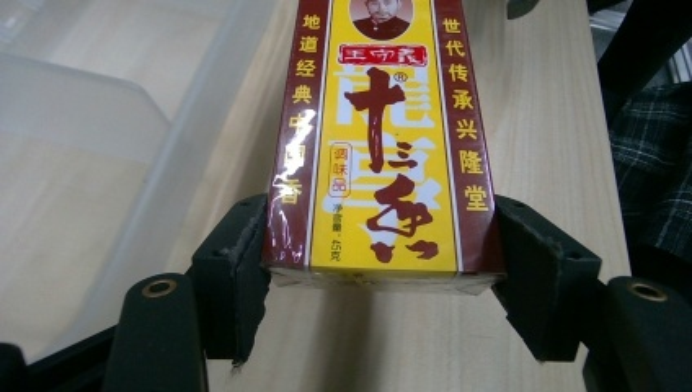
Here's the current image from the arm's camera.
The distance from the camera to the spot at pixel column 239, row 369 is 13.4 centimeters.
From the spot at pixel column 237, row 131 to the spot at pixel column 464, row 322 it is 13.9 centimeters.
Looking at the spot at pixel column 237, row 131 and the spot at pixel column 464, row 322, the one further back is the spot at pixel column 237, row 131.
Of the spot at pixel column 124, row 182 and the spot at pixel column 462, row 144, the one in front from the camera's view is the spot at pixel column 462, row 144.
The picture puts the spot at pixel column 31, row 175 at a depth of 15.6 centimeters.
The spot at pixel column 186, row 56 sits 19.3 centimeters from the camera.
